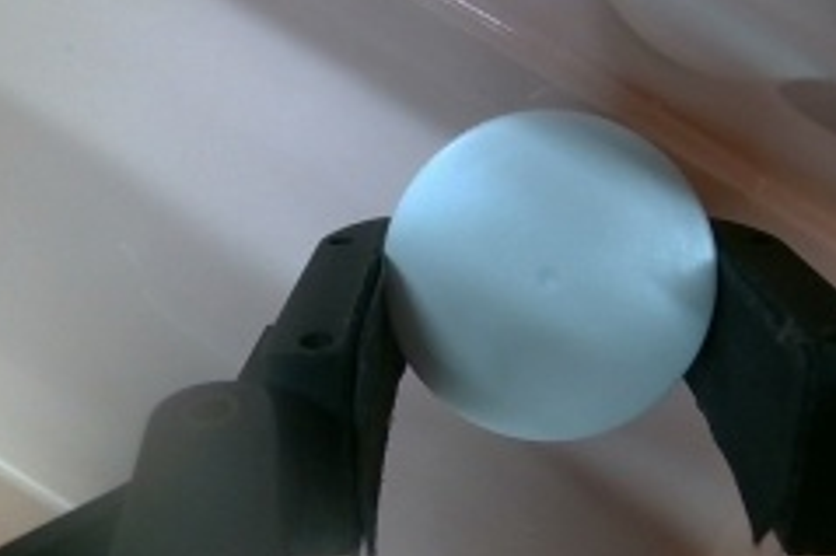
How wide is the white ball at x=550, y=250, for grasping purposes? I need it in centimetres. 3.8
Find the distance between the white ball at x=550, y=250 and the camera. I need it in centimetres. 8.9
